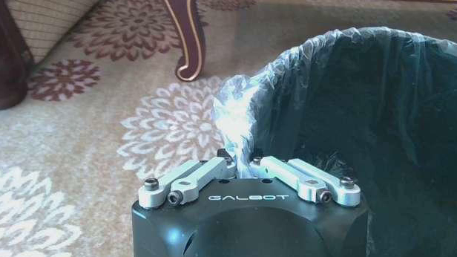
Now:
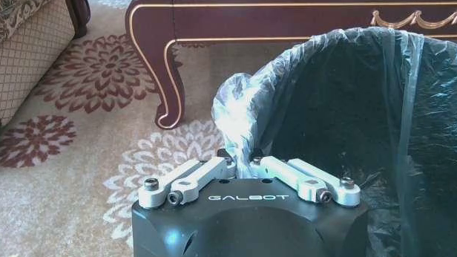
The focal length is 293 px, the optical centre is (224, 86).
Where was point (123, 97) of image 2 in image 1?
[147, 49]
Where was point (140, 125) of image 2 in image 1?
[160, 75]
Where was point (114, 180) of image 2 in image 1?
[131, 121]
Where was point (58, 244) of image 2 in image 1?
[75, 167]
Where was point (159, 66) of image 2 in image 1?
[181, 13]
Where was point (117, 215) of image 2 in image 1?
[130, 151]
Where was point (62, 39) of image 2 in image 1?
out of view
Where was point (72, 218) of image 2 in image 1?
[89, 148]
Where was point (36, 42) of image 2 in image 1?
out of view
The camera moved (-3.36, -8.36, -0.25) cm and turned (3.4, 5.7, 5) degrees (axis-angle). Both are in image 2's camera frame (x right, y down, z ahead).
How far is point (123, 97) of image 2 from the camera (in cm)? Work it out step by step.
In image 1: (147, 49)
Lens distortion: small
With the camera's turn undone = (147, 49) rotated by (-3.4, -5.7, -5) degrees = (113, 74)
Parallax in y = 74 - 97 = -23 px
Pixels from centre = 74 - 86 = -12 px
Depth = (focal length * move down - pixels from centre * move ahead) / parallax = (293 * (-8.36) - (-12) * (-0.25)) / (-23) = (-2449.48 - 3) / (-23) = -2452.48 / (-23) = 106.6 cm
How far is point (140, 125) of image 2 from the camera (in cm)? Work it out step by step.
In image 1: (160, 75)
Lens distortion: small
With the camera's turn undone = (160, 75) rotated by (-3.4, -5.7, -5) degrees = (129, 99)
Parallax in y = 99 - 125 = -26 px
Pixels from centre = 99 - 86 = 13 px
Depth = (focal length * move down - pixels from centre * move ahead) / parallax = (293 * (-8.36) - 13 * (-0.25)) / (-26) = (-2449.48 - (-3.25)) / (-26) = -2446.23 / (-26) = 94.1 cm
